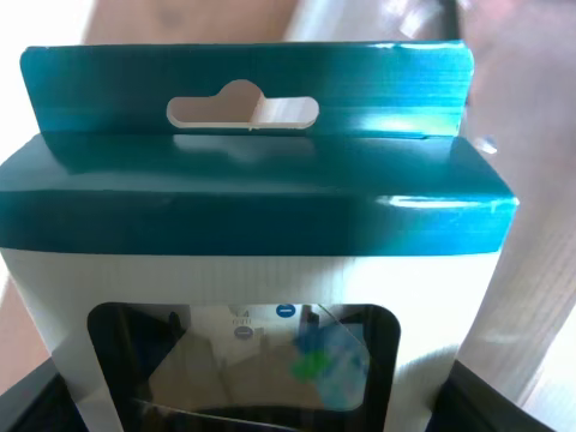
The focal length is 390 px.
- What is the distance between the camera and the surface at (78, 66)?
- The surface at (78, 66) sits 0.061 m from the camera.
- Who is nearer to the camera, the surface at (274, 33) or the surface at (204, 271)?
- From the camera's viewpoint, the closer of the surface at (274, 33) and the surface at (204, 271) is the surface at (204, 271).
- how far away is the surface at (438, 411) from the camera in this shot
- From the lens, the surface at (438, 411) is about 0.067 m away.
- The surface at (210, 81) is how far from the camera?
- From where the picture was taken, the surface at (210, 81) is about 0.062 m away.
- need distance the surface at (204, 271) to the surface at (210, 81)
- The Euclidean distance from the surface at (204, 271) to the surface at (210, 81) measures 0.030 m.
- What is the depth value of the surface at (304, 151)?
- Seen from the camera, the surface at (304, 151) lies at a depth of 0.061 m.
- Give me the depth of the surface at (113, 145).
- In camera coordinates, the surface at (113, 145) has a depth of 0.062 m.
